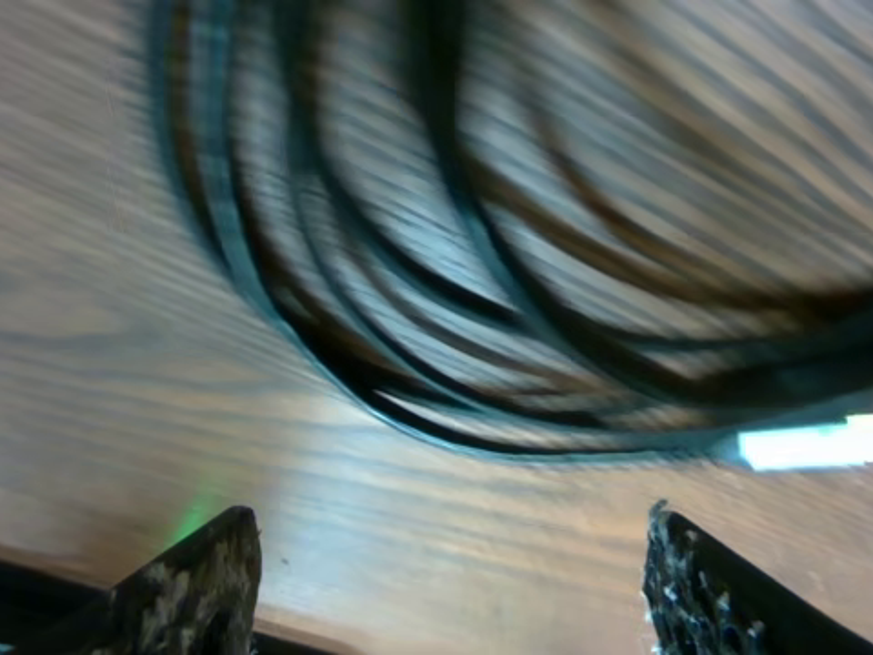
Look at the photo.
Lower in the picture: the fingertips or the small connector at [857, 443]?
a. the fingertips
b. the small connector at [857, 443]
a. the fingertips
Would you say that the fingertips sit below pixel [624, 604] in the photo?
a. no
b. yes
a. no
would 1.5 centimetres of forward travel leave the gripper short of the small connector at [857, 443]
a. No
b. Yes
b. Yes
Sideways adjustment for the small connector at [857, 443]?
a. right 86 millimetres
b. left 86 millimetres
a. right 86 millimetres
